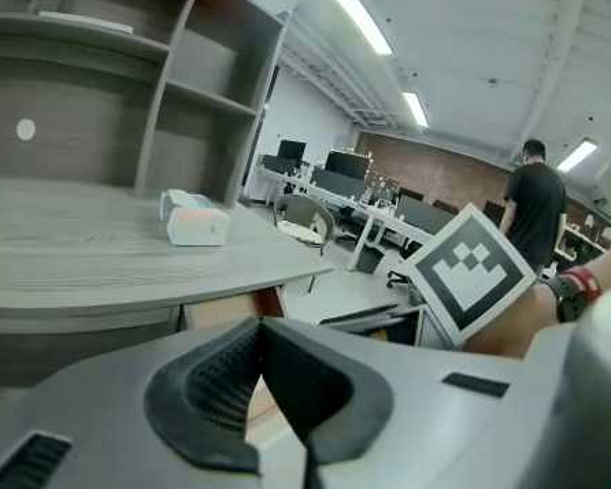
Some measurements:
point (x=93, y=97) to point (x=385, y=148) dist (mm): 5528
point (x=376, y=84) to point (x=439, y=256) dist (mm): 4170
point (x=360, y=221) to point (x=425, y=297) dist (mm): 3504
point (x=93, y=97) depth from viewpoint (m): 0.233
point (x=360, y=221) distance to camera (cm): 351.3
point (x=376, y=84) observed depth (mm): 3026
